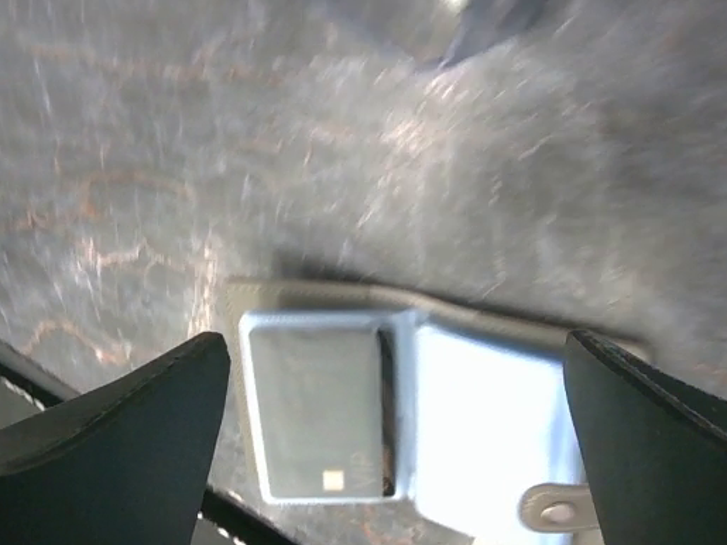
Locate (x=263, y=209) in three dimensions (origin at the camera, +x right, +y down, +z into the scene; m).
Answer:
(-0.039, -0.025, 0.246)

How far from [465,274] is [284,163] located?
7.9 cm

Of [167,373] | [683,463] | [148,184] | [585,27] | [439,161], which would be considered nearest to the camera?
[683,463]

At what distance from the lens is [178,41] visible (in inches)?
9.11

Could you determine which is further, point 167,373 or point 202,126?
point 202,126

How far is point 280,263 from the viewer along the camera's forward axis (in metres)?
0.254

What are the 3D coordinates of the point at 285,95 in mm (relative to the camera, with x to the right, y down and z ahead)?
(-27, -63, 219)

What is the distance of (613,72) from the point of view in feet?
0.540

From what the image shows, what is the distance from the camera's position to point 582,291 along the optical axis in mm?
196

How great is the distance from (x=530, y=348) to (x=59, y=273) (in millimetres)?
253

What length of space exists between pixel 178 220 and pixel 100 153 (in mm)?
47

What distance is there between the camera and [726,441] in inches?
3.03

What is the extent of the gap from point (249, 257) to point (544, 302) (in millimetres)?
124

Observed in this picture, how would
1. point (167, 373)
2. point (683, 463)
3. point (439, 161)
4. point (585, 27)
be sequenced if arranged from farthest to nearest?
point (439, 161)
point (585, 27)
point (167, 373)
point (683, 463)

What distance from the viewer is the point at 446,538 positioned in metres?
0.277

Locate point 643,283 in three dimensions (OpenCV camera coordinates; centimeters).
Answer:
(8.7, 0.3, 18.5)

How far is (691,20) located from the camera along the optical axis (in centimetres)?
15.1

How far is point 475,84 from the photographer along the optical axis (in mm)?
184

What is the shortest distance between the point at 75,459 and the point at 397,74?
5.96 inches

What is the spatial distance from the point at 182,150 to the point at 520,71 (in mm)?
142

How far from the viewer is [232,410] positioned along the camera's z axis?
312 mm

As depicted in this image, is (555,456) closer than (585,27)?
No

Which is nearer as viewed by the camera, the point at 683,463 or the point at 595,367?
the point at 683,463
